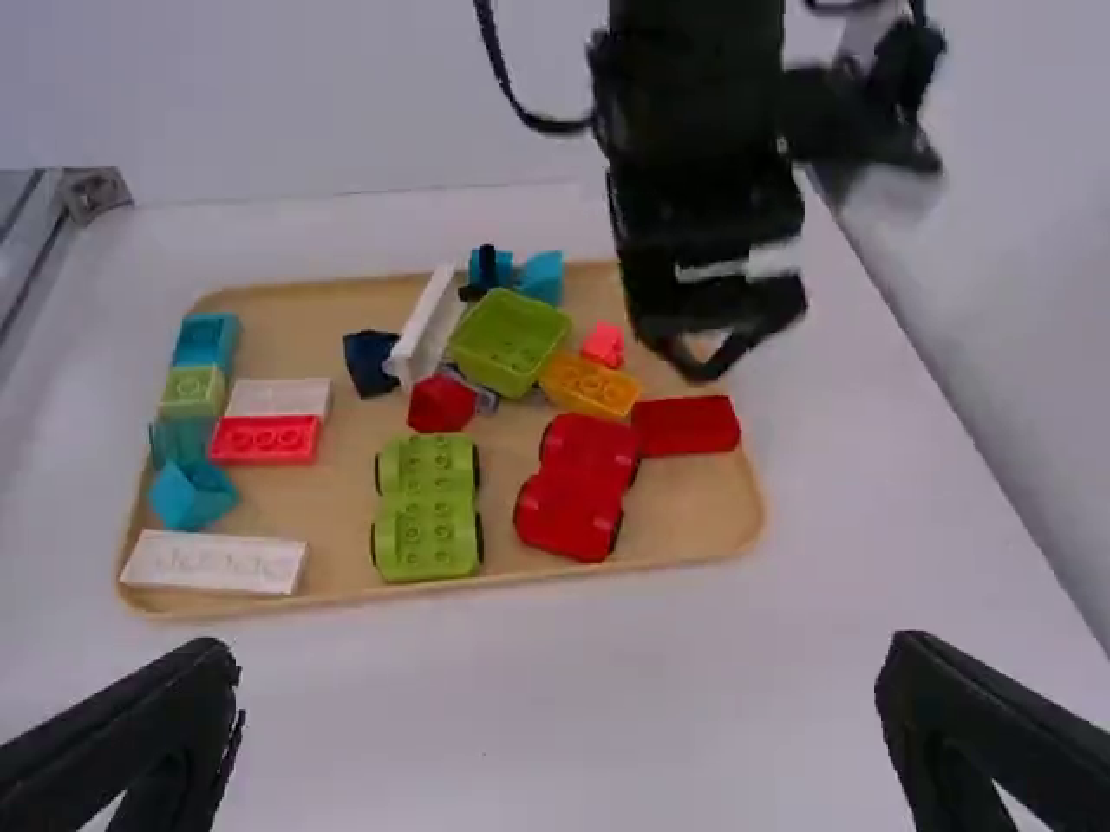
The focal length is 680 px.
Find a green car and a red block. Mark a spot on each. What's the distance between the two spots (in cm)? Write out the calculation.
Green car: at (425, 538), depth ~ 38.6 cm
Red block: at (696, 423), depth ~ 44.0 cm
Offset in the image plane ~ 17.6 cm
Depth offset = 44.0 - 38.6 = 5.4 cm
Total distance = sqrt(offset in the image plane**2 + depth offset**2) = sqrt(17.6**2 + 5.4**2) = 18.4 cm
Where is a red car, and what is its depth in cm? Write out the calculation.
Position in the image: (564, 515)
Opposite edges: (517, 499), (618, 530)
Size in pixels = sqrt((618 - 517)**2 + (530 - 499)**2) = 106 px
Actual size ~ 6.0 cm
Distance = focal length * actual size / size in pixels = 680 * 6.0 / 106 = 38.5 cm
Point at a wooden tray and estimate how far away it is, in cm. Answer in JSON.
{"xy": [696, 507], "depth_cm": 42.5}
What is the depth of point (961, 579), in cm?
40.3
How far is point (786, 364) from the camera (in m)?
0.51
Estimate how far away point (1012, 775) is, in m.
0.07
